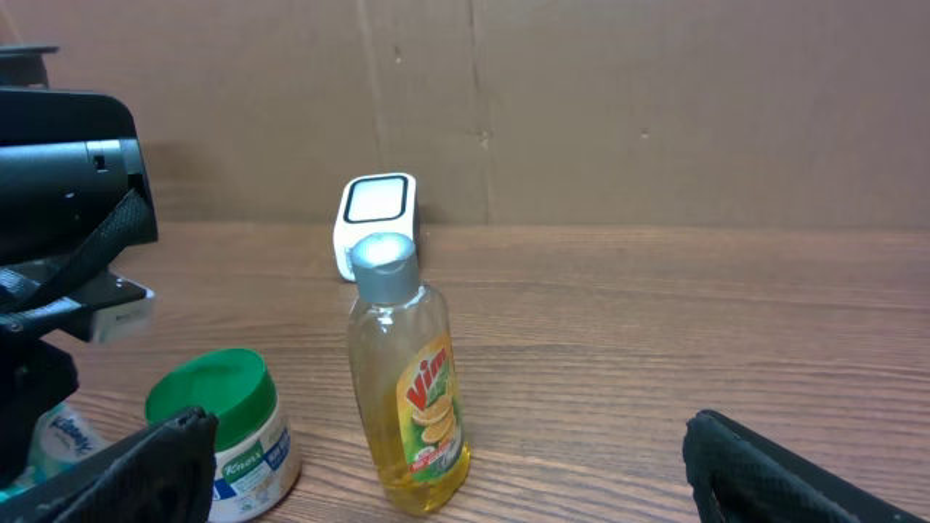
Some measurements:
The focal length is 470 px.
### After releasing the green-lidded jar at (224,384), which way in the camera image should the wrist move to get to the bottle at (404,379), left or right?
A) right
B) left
A) right

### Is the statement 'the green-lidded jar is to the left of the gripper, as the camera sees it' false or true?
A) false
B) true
B) true

